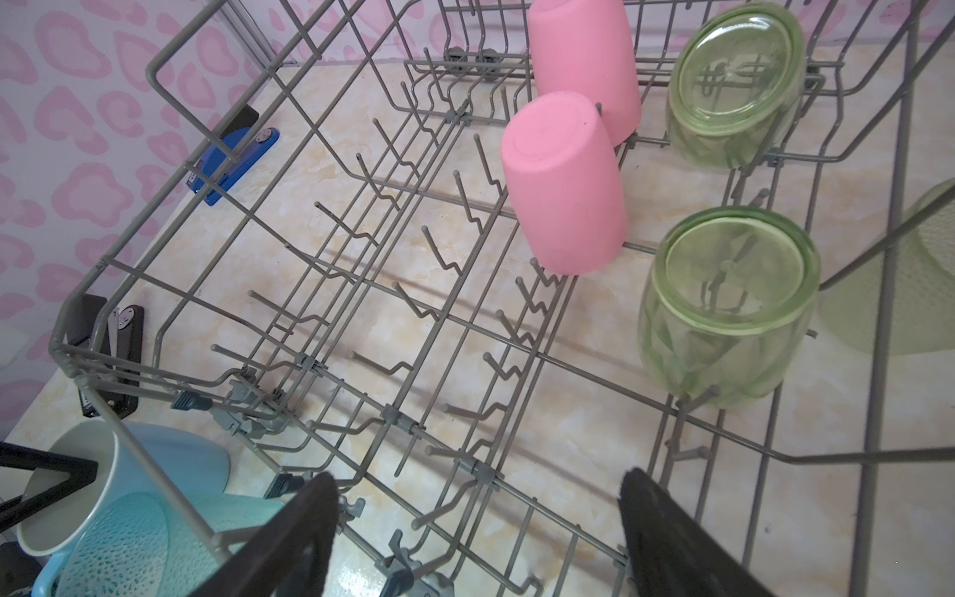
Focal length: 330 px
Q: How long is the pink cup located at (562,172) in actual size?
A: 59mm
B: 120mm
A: B
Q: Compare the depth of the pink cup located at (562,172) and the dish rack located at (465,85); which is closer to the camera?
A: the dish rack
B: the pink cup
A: B
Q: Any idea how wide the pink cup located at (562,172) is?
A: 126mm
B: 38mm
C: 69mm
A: C
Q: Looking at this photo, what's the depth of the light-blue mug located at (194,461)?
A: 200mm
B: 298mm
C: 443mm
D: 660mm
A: B
